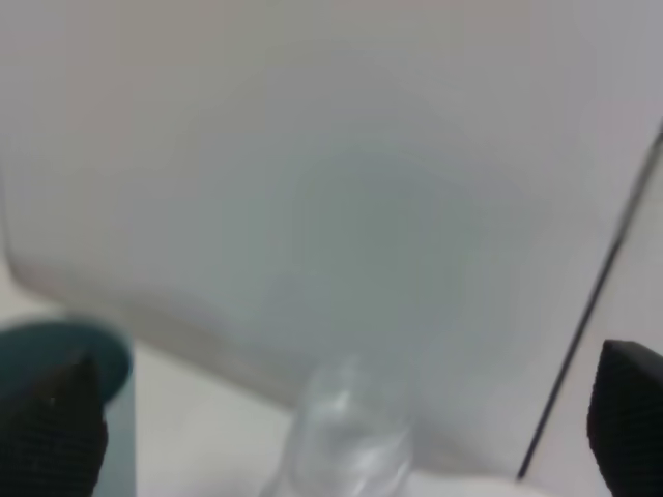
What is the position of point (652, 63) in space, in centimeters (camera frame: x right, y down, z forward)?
(13.2, -7.7, 25.7)

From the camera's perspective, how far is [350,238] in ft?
1.19

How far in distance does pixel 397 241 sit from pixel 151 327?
0.675 ft

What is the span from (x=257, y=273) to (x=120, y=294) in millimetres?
122

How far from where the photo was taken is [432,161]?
0.32 m

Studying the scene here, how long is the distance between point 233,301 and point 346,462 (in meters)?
0.12

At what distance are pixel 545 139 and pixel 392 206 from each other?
3.43 inches

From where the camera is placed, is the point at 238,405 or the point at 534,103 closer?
the point at 534,103

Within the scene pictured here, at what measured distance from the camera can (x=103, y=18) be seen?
36.5 centimetres

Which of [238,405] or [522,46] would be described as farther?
[238,405]

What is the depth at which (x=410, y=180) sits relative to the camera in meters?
0.33

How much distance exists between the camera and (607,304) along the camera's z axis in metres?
0.30

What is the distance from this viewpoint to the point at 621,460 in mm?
100

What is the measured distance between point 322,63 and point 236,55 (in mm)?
50

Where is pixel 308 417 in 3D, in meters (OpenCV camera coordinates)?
(-0.013, 0.102, 0.386)

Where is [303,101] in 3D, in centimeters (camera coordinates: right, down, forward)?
(-1.4, -8.2, 34.0)

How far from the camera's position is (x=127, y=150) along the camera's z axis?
40.0cm

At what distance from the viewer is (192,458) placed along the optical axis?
1.135ft

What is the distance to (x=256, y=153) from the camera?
1.195 ft

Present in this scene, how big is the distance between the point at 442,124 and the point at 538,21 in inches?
2.52
